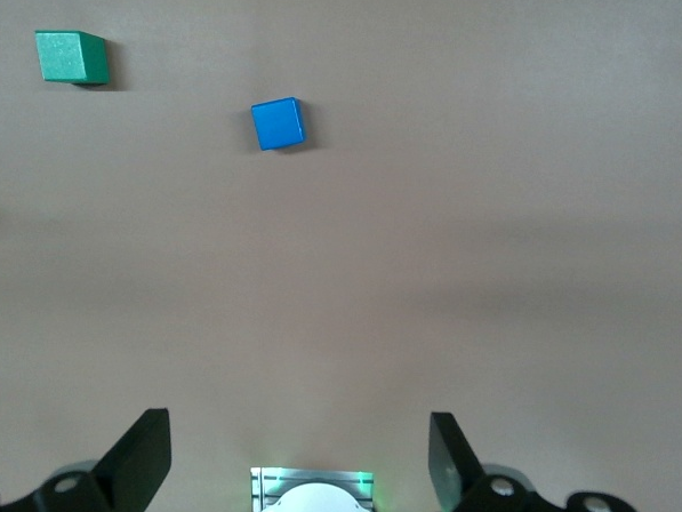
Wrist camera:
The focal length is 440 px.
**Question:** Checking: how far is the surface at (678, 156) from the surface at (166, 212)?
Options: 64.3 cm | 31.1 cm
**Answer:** 64.3 cm

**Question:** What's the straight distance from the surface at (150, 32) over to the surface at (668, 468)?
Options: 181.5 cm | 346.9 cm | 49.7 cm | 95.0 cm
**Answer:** 95.0 cm

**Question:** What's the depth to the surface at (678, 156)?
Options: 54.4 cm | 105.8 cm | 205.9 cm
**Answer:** 54.4 cm

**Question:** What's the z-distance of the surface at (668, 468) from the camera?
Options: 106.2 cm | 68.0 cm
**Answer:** 68.0 cm

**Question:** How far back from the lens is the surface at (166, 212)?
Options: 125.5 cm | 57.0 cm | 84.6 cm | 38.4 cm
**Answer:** 57.0 cm

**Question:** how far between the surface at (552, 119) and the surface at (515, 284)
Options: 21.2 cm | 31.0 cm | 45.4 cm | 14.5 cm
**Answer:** 21.2 cm

